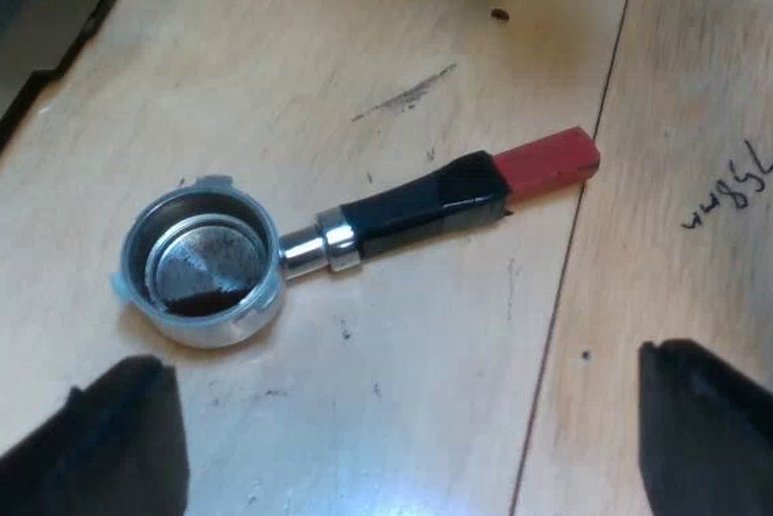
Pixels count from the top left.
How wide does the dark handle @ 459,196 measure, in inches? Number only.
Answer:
1.0
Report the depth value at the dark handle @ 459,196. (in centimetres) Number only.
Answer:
35.1
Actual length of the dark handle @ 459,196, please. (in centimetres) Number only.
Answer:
7.0
